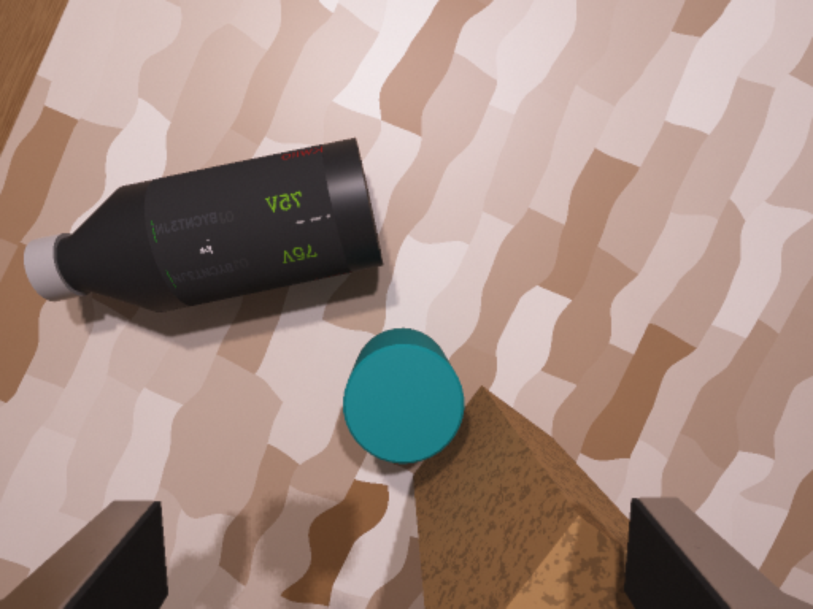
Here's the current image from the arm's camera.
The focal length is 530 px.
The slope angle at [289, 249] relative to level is 31 deg.
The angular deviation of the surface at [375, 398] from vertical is 90 deg.
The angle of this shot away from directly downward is 4 deg.
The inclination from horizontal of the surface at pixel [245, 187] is 27 deg.
